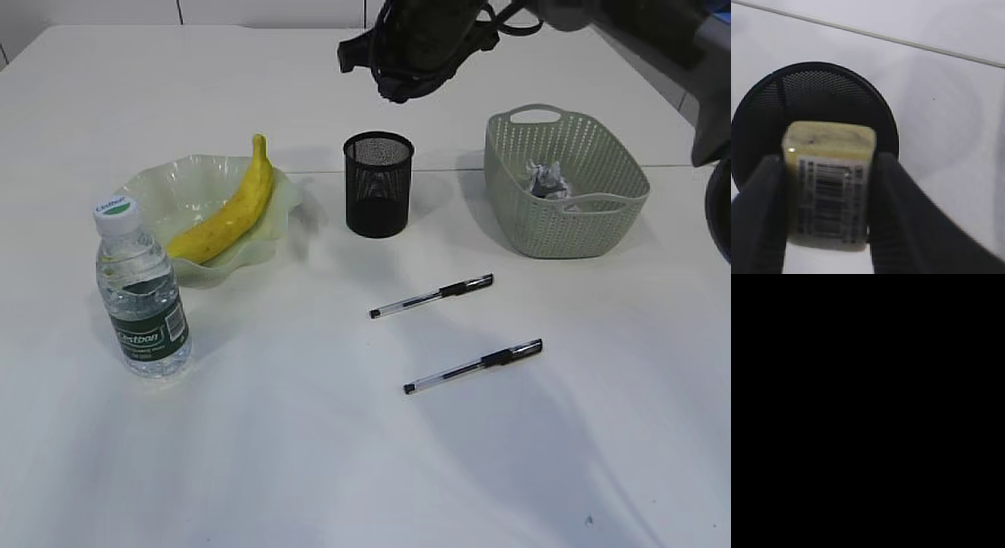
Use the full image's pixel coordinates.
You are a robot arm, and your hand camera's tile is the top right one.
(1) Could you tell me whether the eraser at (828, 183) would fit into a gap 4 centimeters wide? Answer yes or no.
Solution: Yes
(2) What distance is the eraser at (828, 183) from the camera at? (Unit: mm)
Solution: 107 millimeters
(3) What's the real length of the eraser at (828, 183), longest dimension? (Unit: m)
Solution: 0.032 meters
